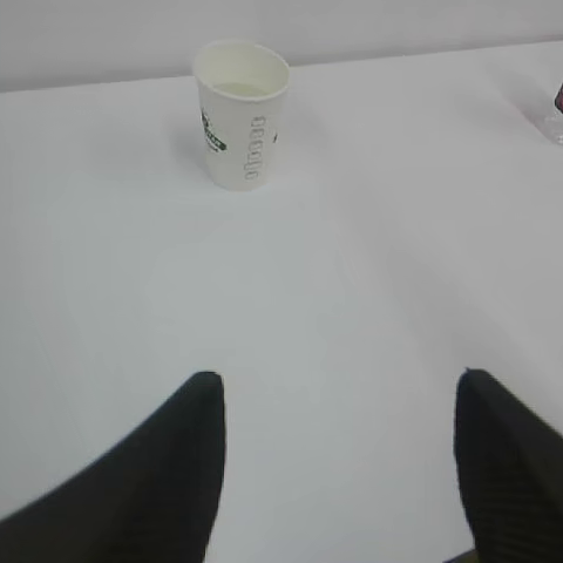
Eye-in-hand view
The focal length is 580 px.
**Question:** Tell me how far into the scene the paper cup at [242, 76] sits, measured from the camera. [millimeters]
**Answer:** ~545 mm.

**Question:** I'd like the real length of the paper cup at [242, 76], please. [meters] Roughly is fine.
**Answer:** ~0.14 m.

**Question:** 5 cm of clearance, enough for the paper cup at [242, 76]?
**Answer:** No.

